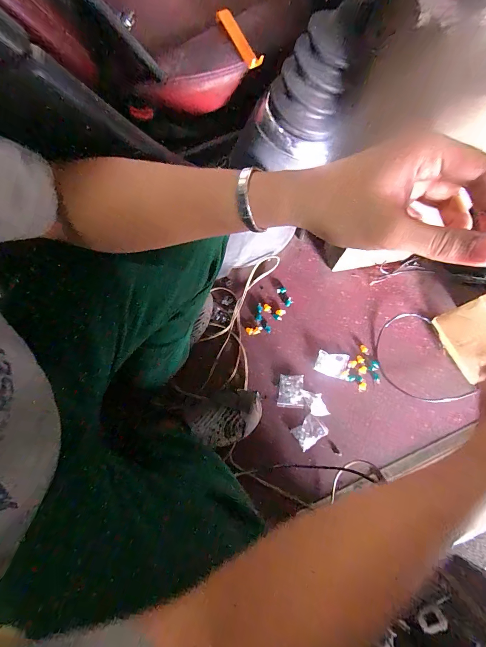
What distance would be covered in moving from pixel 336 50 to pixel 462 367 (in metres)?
0.695

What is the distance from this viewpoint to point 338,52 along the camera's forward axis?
0.409 meters

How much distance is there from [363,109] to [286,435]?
0.614 metres

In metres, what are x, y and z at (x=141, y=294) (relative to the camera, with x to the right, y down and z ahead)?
(-0.126, -0.036, 0.381)

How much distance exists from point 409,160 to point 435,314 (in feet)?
2.219

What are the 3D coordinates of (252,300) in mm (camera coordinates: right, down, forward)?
(24, -59, 769)

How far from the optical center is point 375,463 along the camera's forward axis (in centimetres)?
63.9

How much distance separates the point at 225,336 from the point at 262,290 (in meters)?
0.148

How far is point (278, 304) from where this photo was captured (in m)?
0.767

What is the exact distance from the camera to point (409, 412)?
68.6 centimetres

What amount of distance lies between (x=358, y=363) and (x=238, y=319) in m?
0.309

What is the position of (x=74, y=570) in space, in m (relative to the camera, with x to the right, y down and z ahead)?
(-0.118, 0.173, 0.214)

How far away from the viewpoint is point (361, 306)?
0.766m

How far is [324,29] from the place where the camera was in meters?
0.411

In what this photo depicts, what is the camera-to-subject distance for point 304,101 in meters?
0.468

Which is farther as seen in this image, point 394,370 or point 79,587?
point 394,370

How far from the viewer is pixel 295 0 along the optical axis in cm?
65.8

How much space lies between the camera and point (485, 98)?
322 mm

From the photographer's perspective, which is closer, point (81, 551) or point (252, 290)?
point (81, 551)

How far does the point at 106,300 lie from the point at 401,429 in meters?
0.651

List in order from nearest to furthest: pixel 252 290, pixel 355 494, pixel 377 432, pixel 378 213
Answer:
pixel 378 213, pixel 355 494, pixel 377 432, pixel 252 290

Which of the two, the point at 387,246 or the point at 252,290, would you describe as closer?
the point at 387,246

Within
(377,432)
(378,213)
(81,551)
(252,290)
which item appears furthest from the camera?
(252,290)
